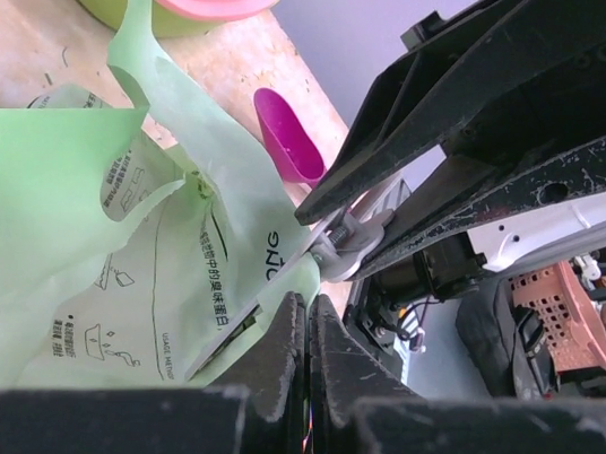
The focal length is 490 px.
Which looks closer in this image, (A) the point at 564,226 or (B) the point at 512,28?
(B) the point at 512,28

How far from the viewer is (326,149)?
69.7cm

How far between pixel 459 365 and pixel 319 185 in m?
0.662

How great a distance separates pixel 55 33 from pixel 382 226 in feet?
1.064

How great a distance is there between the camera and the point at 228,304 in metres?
0.184

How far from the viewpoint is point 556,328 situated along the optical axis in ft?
2.993

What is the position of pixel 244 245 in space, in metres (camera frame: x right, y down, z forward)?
(-0.023, 0.007, 0.190)

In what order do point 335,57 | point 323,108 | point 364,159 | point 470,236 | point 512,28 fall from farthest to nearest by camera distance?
point 335,57, point 323,108, point 470,236, point 364,159, point 512,28

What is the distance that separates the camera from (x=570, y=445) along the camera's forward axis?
0.030 m

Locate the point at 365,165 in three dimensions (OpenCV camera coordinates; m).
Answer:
(0.022, -0.021, 0.170)

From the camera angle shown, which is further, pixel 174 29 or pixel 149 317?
pixel 174 29

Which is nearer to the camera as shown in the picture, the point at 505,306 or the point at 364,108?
the point at 364,108

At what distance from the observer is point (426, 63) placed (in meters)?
0.190

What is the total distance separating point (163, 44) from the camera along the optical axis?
479 mm

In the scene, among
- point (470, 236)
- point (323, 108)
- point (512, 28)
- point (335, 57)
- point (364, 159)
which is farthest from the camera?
point (335, 57)

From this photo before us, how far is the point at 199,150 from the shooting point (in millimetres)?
199

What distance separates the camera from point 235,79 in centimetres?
56.7

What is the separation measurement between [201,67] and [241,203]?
0.371 m

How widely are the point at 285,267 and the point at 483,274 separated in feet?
1.358

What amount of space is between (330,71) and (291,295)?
0.748 meters

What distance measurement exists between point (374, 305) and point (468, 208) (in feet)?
1.467

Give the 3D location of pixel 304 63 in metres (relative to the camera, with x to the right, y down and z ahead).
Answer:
(0.003, -0.251, 0.758)

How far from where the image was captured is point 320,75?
837mm
